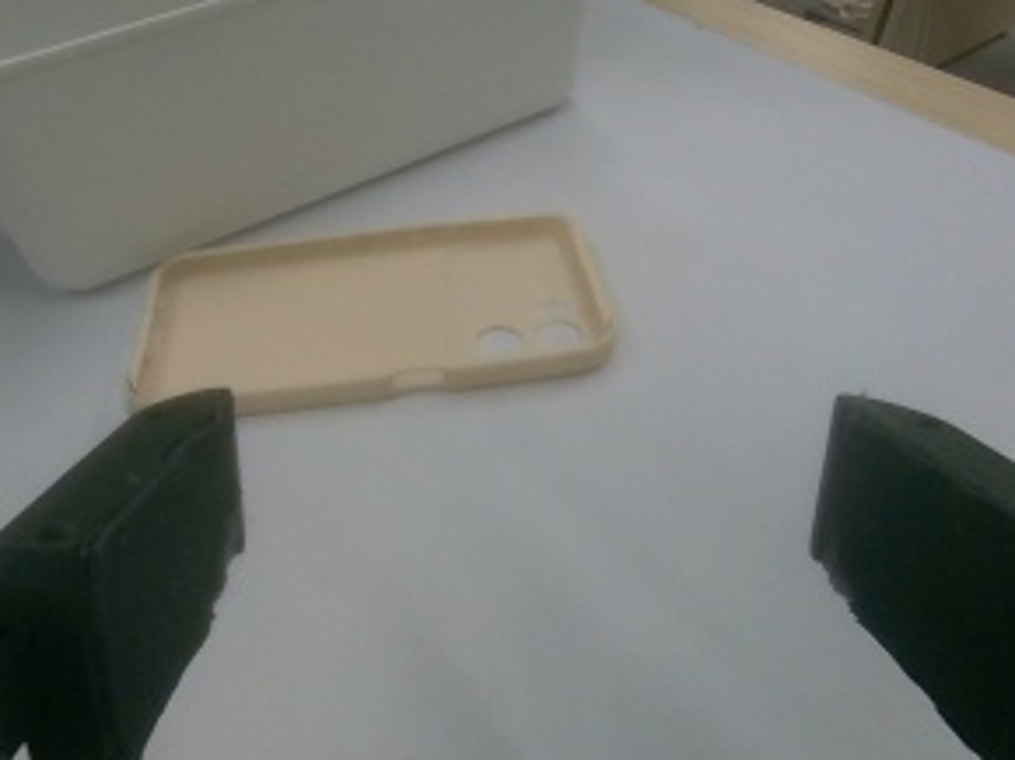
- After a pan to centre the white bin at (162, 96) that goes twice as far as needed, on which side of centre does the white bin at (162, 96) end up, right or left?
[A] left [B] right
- [B] right
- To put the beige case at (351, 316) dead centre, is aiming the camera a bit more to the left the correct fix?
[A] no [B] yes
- [B] yes
